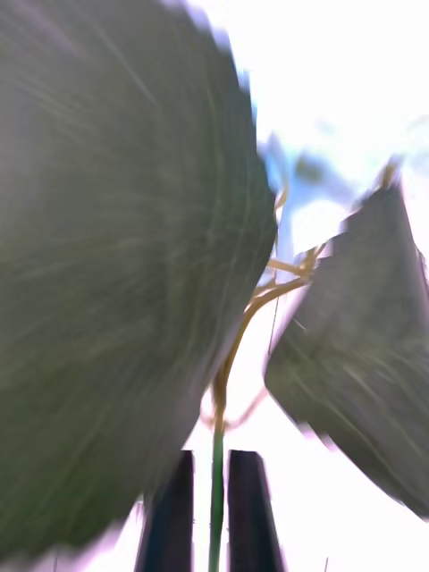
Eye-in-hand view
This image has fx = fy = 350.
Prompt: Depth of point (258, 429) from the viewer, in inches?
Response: around 8.1 inches

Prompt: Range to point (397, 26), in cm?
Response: around 20.3 centimetres

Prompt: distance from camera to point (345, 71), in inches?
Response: around 8.1 inches

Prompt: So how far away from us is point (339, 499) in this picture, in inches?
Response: around 7.7 inches

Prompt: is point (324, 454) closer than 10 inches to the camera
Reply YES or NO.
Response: YES

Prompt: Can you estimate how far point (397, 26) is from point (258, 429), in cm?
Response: around 25.0 centimetres

